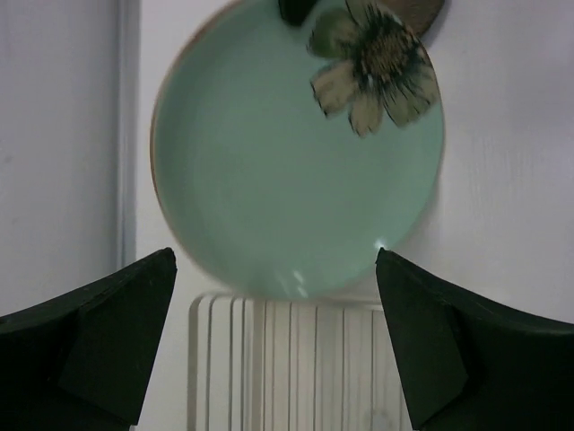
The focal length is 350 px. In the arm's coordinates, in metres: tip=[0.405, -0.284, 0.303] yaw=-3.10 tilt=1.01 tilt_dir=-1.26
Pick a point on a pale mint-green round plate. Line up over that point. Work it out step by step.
Pale mint-green round plate: pixel (283, 202)
Going straight down, the gripper lands at: (344, 253)
Error right in the image ≈ -0.030 m
Error up in the image ≈ 0.035 m
Image right, in the arm's axes = (cos(yaw), sin(yaw)) = (cos(-3.10), sin(-3.10)) = (-0.999, -0.042)
Image up, in the arm's axes = (-sin(yaw), cos(yaw)) = (0.042, -0.999)
Move = error right · image right + error up · image up = -0.030 · (-0.999, -0.042) + 0.035 · (0.042, -0.999) = (0.031, -0.034) m
New position = tip + move = (0.405, -0.284) + (0.031, -0.034) = (0.436, -0.318) m
Distance to move = √(0.031² + (-0.034)²) = 0.046 m
Lined up before moving (within 0.02 m)? 0.046 ≥ 0.02, so no
